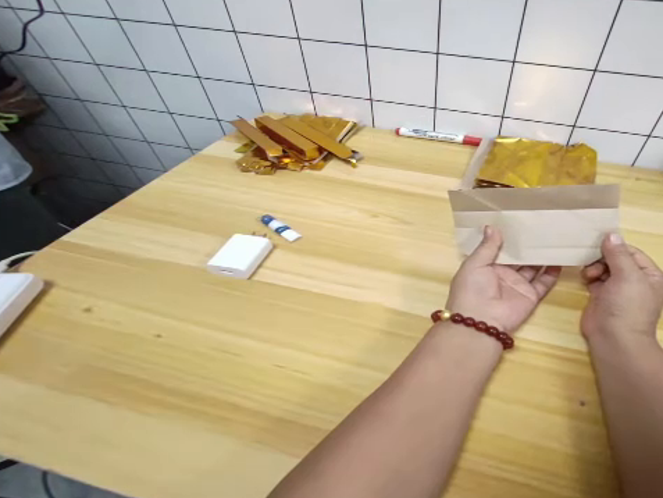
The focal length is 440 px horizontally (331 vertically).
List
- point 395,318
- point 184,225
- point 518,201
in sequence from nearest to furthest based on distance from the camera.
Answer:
point 518,201 → point 395,318 → point 184,225

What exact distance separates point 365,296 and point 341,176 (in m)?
0.25

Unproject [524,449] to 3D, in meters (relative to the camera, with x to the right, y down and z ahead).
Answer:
(0.137, 0.189, 0.303)

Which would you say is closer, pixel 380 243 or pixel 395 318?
pixel 395 318

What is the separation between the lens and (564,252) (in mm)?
362

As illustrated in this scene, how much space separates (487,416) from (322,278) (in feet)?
0.72

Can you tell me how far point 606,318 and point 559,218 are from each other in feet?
0.40

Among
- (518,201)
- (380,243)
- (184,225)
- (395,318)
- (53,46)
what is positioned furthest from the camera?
(53,46)

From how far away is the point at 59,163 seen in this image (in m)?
1.23

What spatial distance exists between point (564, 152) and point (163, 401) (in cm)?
58.1

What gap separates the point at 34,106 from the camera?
3.239 feet

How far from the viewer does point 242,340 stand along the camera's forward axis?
0.41 metres

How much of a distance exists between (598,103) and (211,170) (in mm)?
521

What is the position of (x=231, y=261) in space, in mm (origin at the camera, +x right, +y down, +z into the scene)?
(-91, 14, 467)

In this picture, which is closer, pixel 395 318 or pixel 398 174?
pixel 395 318

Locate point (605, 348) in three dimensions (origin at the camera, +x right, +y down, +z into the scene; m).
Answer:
(0.210, 0.104, 0.308)

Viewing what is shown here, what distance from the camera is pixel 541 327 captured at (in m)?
0.37

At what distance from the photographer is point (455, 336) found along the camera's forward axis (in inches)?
12.87

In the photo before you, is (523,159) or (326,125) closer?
(523,159)

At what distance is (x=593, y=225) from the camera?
345 mm

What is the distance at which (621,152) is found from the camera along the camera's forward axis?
53.4cm

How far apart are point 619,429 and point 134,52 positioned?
92.6 cm

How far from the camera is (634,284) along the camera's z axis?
0.994ft
